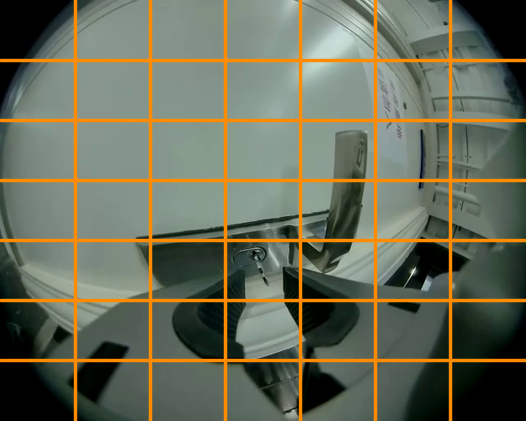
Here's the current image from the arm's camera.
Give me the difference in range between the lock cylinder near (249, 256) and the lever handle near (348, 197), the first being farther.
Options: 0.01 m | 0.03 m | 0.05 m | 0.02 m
0.05 m
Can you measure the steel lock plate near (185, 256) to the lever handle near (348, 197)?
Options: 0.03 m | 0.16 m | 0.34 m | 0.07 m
0.16 m
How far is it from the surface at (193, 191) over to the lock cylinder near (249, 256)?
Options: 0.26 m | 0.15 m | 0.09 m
0.09 m
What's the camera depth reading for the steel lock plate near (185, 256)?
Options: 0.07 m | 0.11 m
0.11 m
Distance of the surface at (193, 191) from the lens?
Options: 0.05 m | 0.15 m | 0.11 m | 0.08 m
0.11 m
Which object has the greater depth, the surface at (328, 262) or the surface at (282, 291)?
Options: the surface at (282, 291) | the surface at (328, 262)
the surface at (282, 291)
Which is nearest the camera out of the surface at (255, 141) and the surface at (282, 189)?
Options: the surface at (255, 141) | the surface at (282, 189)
the surface at (255, 141)
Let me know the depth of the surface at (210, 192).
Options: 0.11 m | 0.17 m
0.11 m
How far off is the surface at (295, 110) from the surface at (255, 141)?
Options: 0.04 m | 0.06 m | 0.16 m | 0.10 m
0.06 m
